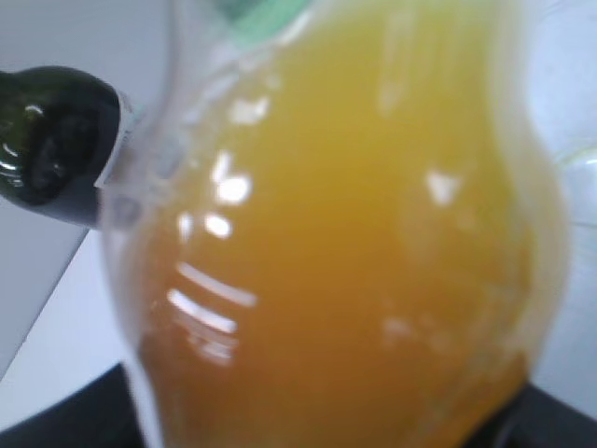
Looking at this photo, what's the depth of pixel (136,389), in inches? Answer: Roughly 3.0 inches.
Give the depth of pixel (4,133) relative to the camera. [inches] Answer: Roughly 7.6 inches.
Which one is farther, camera-wise: pixel (142,391) or pixel (21,252)? Answer: Pixel (21,252).
Which one is deeper in the image, pixel (450,430) or pixel (29,383)? Answer: Pixel (29,383).
Tell me the distance from the viewpoint to pixel (522,422). [inches] Answer: Roughly 2.6 inches.
